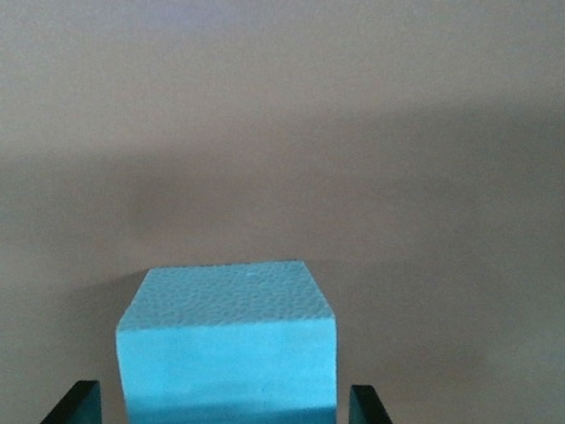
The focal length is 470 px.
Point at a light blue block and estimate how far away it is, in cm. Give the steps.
Pixel: (228, 347)
Endpoints: (126, 396), (334, 384)
Apparent size = sqrt((334 - 126)^2 + (396 - 384)^2) = 208 px
Actual size ≈ 5.5 cm
Depth = focal length * actual size / apparent size = 470 * 5.5 / 208 = 12.4 cm
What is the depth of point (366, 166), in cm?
16.5
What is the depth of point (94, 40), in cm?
14.5
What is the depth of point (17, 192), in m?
0.162
